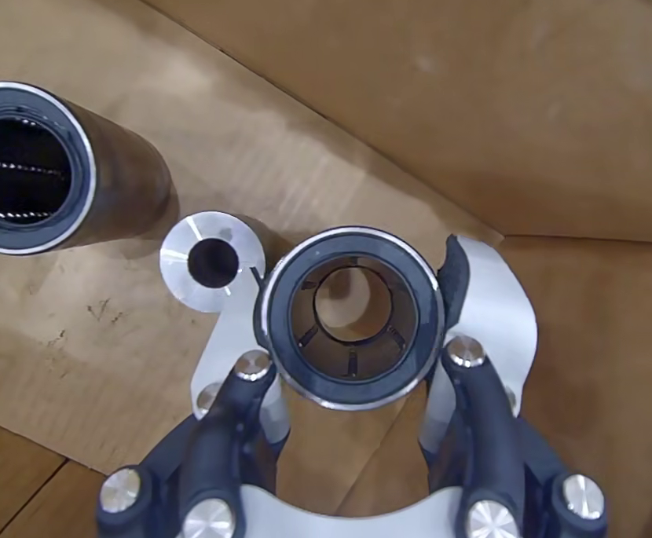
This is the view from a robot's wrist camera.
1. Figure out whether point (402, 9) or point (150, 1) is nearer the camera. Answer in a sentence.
Point (402, 9) is the nearer one.
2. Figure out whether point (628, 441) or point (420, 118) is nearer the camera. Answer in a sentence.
Point (628, 441) is the nearer one.
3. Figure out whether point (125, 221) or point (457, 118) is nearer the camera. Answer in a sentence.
Point (457, 118) is the nearer one.
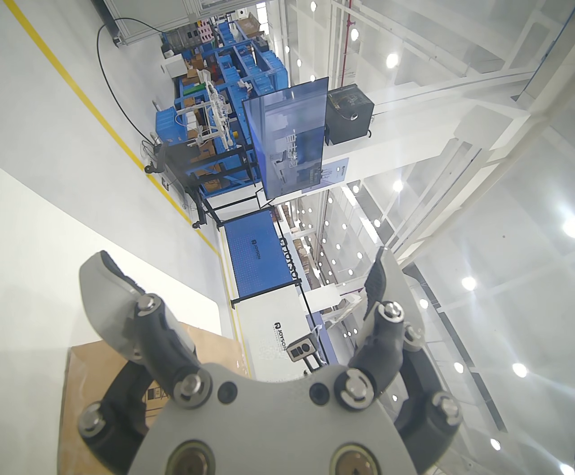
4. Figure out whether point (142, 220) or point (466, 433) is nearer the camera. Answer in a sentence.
Point (142, 220) is the nearer one.
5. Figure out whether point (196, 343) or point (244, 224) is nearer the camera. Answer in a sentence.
Point (196, 343) is the nearer one.
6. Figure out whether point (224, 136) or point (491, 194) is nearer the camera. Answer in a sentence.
Point (224, 136) is the nearer one.
